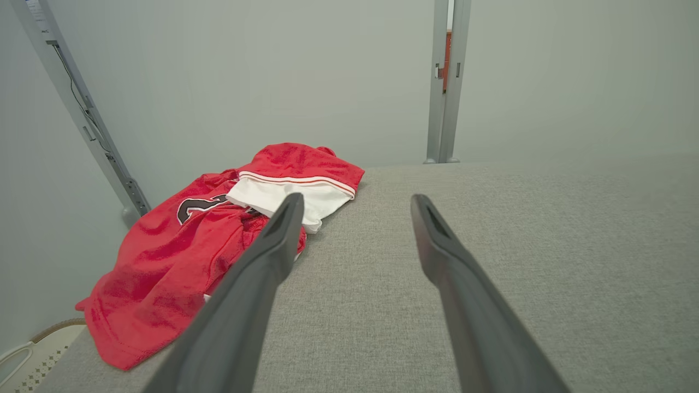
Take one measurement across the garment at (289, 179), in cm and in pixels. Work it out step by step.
Actual span ≈ 14.8 cm
Edges: (249, 163), (346, 201)
Span in pixels = sqrt((346 - 249)^2 + (201 - 163)^2) = 104 px
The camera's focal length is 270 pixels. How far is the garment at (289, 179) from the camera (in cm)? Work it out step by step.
Distance = focal length * actual span / span in pixels = 270 * 14.8 / 104 = 38.4 cm
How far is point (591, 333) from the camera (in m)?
0.201
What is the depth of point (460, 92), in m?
0.690
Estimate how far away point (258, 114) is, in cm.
74.2
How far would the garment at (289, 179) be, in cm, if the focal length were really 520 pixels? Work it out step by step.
Distance = focal length * actual span / span in pixels = 520 * 14.8 / 104 = 74.0 cm
